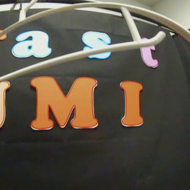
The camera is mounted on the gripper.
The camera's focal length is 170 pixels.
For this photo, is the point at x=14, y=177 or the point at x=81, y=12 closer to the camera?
The point at x=14, y=177.
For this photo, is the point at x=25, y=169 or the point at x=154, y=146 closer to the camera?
The point at x=25, y=169.
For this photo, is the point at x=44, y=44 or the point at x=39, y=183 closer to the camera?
The point at x=39, y=183.
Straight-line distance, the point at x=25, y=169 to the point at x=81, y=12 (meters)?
About 1.428 m.
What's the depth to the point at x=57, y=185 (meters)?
About 0.698 m.
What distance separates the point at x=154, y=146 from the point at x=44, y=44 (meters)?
About 1.042 m.
